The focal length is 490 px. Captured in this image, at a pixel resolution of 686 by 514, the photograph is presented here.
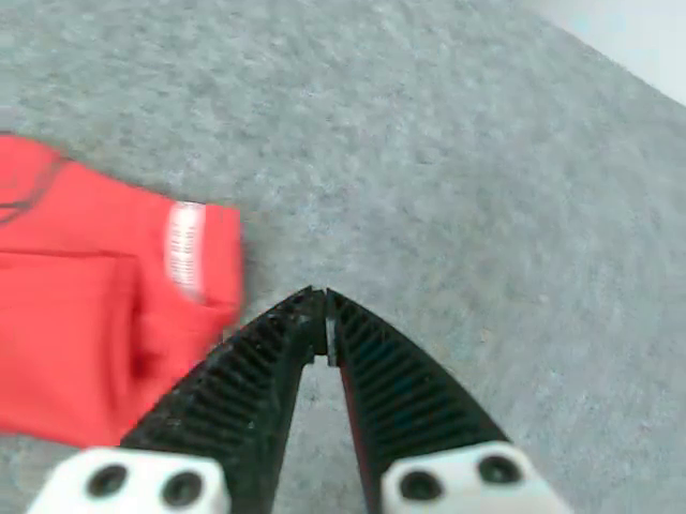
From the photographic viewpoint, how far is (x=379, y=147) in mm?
295

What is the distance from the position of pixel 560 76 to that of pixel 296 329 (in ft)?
1.06

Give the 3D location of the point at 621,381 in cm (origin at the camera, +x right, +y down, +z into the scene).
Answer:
(20.7, 9.6, 35.6)

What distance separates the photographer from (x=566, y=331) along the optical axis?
0.34m

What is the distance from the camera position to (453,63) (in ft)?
1.04

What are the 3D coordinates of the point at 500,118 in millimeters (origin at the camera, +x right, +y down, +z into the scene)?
(110, -89, 329)

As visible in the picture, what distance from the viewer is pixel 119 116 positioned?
242 millimetres

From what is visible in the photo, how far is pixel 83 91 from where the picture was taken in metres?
0.24

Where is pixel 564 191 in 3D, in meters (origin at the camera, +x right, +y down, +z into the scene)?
(0.161, -0.042, 0.345)

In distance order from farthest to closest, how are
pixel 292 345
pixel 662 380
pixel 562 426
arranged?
pixel 662 380, pixel 562 426, pixel 292 345

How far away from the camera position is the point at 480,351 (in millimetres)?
313

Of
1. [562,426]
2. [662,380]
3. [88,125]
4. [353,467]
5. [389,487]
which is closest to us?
[389,487]

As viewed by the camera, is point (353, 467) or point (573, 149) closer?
point (353, 467)

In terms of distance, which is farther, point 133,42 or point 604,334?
point 604,334

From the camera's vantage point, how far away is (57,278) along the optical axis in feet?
0.73

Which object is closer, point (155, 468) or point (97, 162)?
point (155, 468)

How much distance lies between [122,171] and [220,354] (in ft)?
0.55

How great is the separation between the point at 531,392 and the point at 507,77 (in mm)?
214

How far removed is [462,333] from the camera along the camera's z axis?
1.012 feet

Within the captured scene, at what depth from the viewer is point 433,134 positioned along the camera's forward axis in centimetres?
30.9

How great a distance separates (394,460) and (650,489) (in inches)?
15.12

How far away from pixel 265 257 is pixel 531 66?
0.23m

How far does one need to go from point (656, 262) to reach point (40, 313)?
41.0 cm
